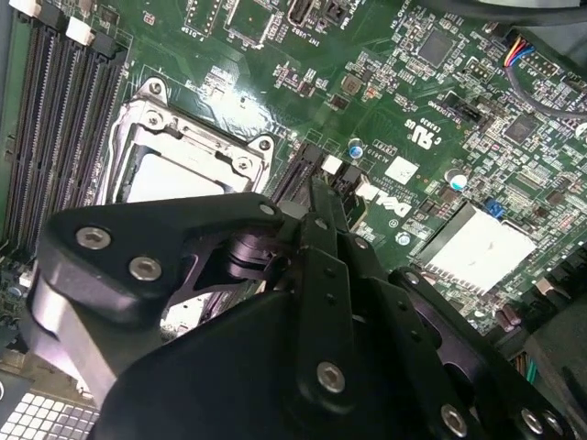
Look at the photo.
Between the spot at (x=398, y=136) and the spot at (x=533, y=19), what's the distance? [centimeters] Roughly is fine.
Around 7 centimeters.

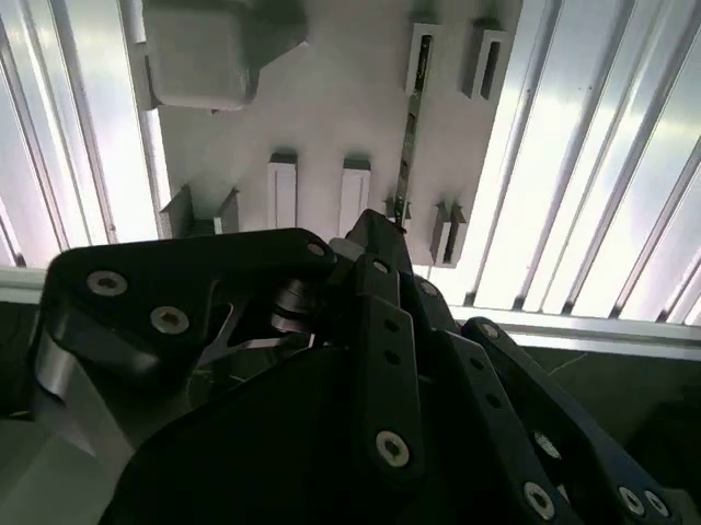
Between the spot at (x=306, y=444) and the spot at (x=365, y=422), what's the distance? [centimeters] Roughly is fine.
Around 1 centimeter.

